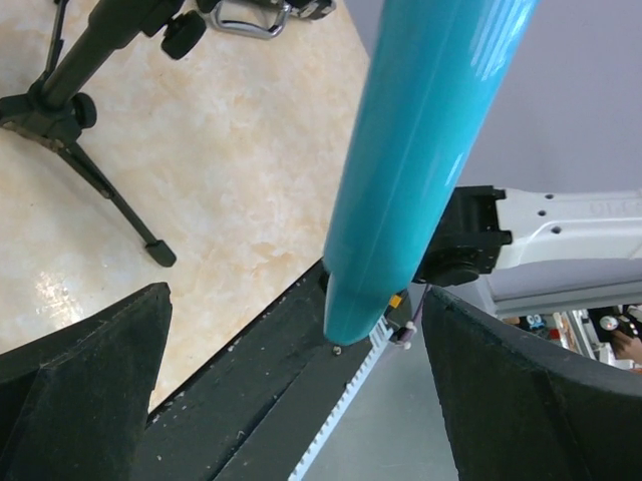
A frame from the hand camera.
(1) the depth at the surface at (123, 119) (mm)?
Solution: 310 millimetres, roughly.
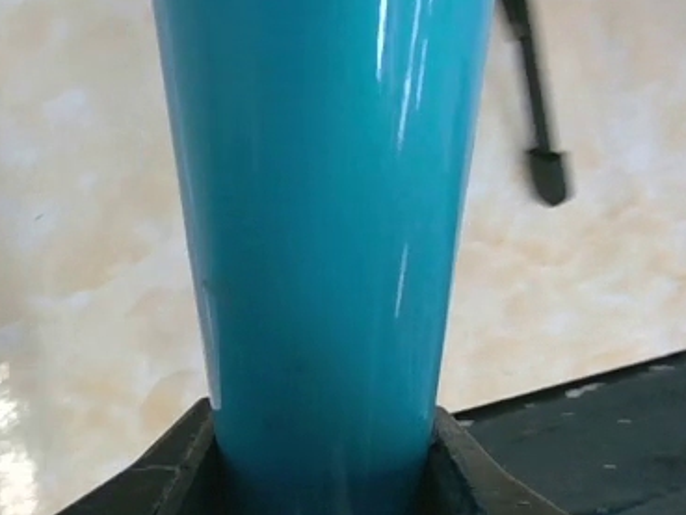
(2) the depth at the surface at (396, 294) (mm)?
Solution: 90 millimetres, roughly.
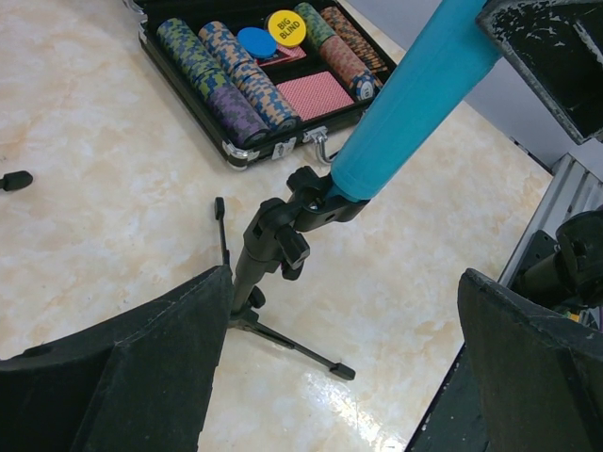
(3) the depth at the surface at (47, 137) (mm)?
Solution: 409 millimetres, roughly.
